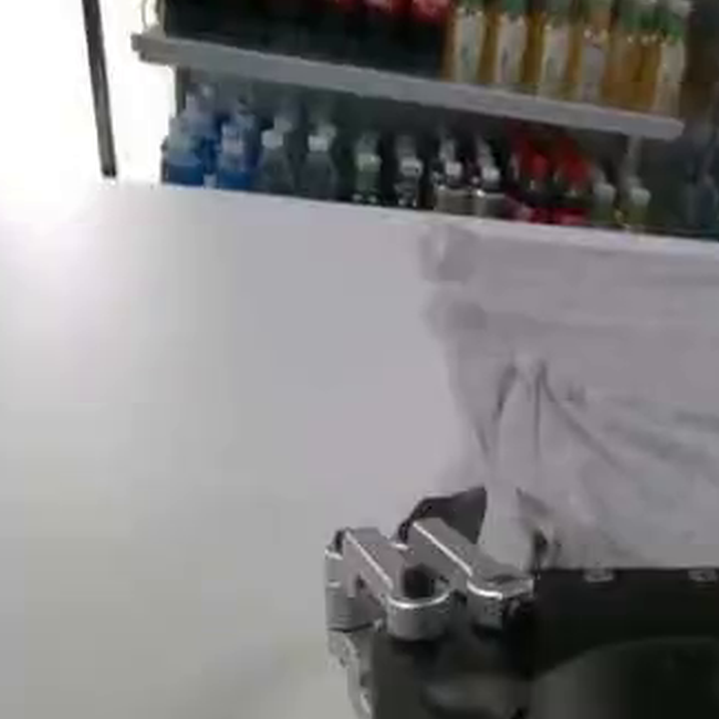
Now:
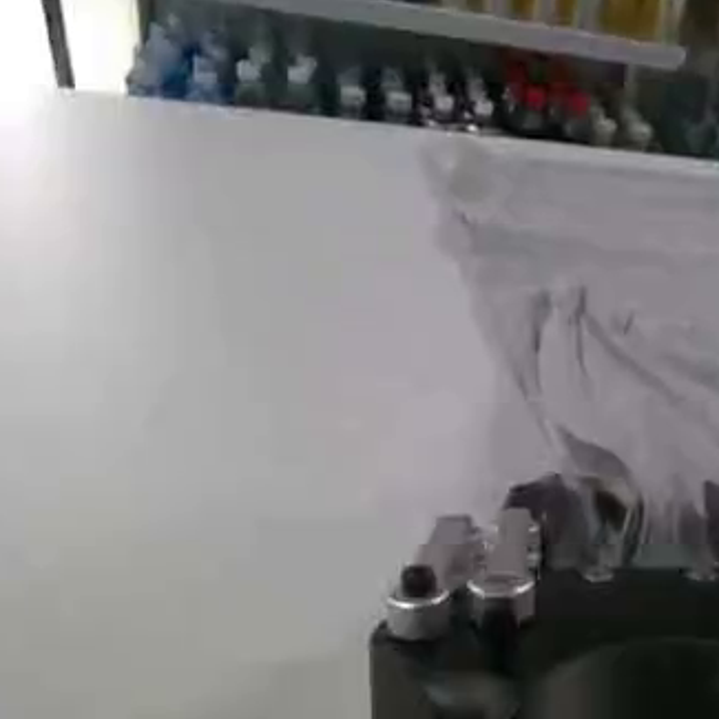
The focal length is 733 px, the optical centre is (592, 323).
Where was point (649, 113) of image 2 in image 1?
[648, 179]
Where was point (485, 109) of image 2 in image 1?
[492, 175]
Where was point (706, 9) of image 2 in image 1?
[702, 85]
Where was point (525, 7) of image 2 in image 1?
[531, 83]
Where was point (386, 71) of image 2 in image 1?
[400, 139]
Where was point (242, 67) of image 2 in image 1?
[267, 136]
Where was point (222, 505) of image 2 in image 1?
[227, 539]
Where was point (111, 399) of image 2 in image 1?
[143, 452]
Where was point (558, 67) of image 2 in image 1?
[563, 135]
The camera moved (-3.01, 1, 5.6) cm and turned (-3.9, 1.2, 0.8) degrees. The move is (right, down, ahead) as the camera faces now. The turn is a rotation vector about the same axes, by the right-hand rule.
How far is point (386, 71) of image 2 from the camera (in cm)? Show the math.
Same point in image 1: (400, 139)
Lens distortion: small
Corrected for the turn = (400, 139) rotated by (3.9, -1.2, -0.8) degrees = (377, 87)
Disparity in y = 87 - 71 = 16 px
Pixels from centre = 87 - 323 = -236 px
Depth = (focal length * move down - pixels from centre * move ahead) / disparity = (733 * 1 - (-236) * 5.6) / 16 = (733 - (-1321.6)) / 16 = 2054.6 / 16 = 128.4 cm
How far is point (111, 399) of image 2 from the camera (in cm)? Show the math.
Same point in image 1: (143, 452)
Lens distortion: small
Corrected for the turn = (143, 452) rotated by (3.9, -1.2, -0.8) degrees = (128, 409)
Disparity in x = 128 - 111 = 17 px
Pixels from centre = 128 - 592 = -464 px
Depth = (focal length * move right - pixels from centre * move ahead) / disparity = (733 * (-3.01) - (-464) * 5.6) / 17 = (-2206.33 - (-2598.4)) / 17 = 392.07 / 17 = 23.1 cm
